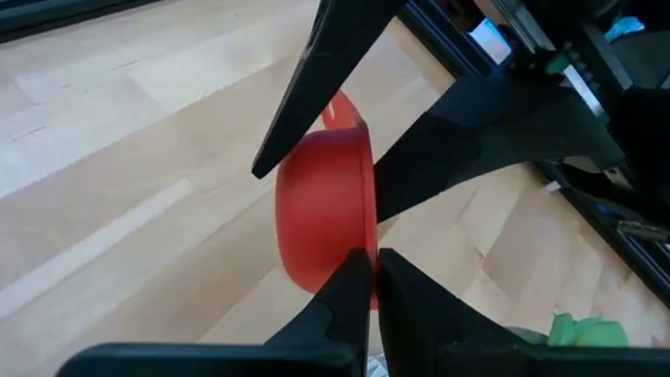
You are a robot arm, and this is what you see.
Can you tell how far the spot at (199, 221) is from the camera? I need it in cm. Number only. 27.6
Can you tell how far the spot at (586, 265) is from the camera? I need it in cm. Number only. 47.1
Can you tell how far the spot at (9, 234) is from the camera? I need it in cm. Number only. 22.1
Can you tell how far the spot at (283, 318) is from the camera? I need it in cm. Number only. 27.3
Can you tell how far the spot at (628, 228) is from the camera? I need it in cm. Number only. 49.2
